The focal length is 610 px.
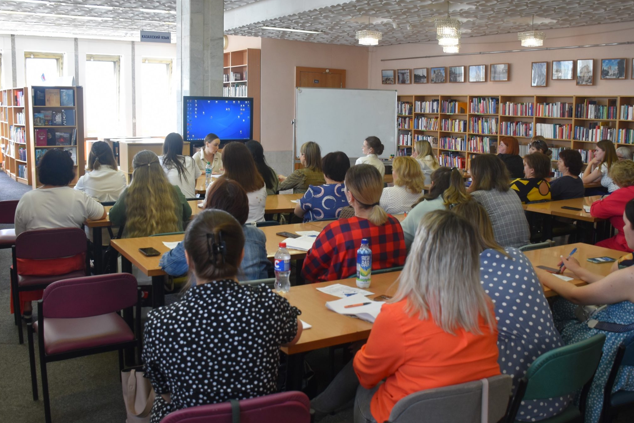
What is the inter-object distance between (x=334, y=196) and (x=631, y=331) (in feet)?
8.25

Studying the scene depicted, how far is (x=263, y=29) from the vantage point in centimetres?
1085

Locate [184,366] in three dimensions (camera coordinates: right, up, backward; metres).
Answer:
(-0.38, -0.44, -1.73)

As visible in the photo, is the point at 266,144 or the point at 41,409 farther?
the point at 266,144

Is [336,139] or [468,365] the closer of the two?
[468,365]

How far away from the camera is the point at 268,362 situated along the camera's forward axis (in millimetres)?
1815

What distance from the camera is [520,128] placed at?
10361 mm

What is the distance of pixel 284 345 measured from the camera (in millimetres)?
2196

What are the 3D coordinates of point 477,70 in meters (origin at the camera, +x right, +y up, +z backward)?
(2.97, 2.60, -11.08)

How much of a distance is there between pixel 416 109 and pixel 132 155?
609cm

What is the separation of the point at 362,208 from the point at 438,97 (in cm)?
932

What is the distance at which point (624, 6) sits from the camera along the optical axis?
7.61 meters

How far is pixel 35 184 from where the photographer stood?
36.5ft

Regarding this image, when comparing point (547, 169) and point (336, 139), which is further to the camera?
point (336, 139)

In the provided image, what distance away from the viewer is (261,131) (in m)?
12.5

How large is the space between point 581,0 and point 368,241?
19.1 ft

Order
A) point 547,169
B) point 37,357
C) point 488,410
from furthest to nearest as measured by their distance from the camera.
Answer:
1. point 547,169
2. point 37,357
3. point 488,410

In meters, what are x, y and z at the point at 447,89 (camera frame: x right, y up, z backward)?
(2.56, 2.38, -11.79)

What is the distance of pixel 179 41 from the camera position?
8053mm

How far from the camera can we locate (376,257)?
3.17m

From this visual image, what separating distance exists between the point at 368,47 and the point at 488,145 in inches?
157

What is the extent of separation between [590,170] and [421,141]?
2.15 metres

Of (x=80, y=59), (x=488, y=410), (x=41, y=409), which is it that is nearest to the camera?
(x=488, y=410)
